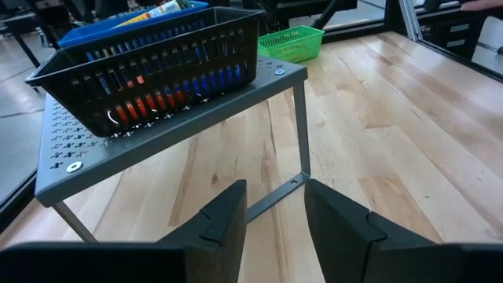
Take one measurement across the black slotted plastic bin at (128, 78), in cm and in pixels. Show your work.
Real size ~ 13.2 cm
Edges: (57, 100), (257, 44)
Size in pixels = sqrt((257 - 57)**2 + (100 - 44)**2) = 208 px
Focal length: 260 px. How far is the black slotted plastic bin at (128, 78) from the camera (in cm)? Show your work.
Depth = focal length * real size / size in pixels = 260 * 13.2 / 208 = 16.5 cm
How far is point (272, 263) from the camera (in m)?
0.223
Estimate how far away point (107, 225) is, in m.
0.297
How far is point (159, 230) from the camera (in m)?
0.277
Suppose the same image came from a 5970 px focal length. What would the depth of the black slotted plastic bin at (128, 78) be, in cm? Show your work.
Depth = focal length * real size / size in pixels = 5970 * 13.2 / 208 = 378.9 cm
